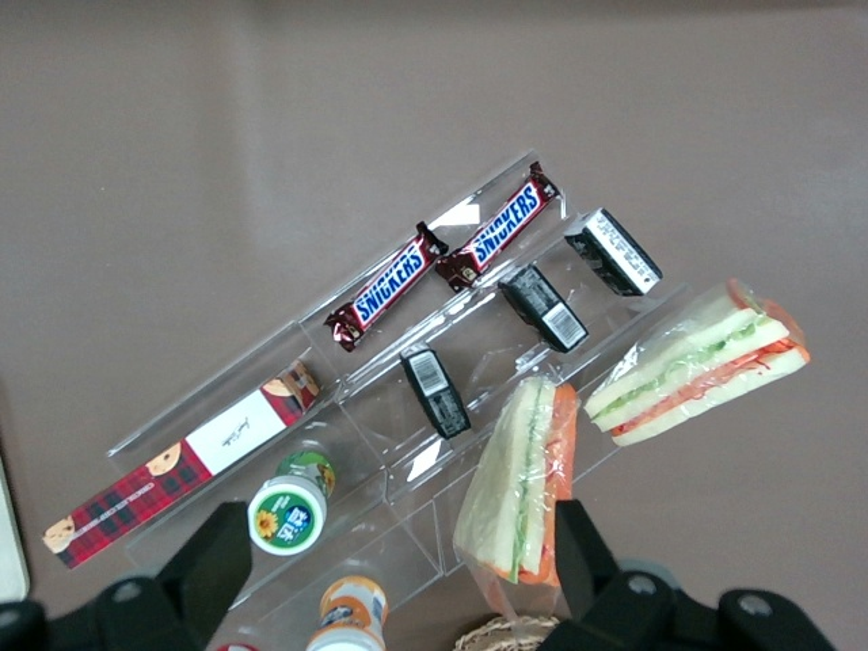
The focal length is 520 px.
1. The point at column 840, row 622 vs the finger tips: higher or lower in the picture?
lower
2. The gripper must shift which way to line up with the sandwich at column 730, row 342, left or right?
right
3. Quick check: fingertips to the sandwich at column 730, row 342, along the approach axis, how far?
167 mm
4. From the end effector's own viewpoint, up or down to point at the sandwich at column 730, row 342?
up
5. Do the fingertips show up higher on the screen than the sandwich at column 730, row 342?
no
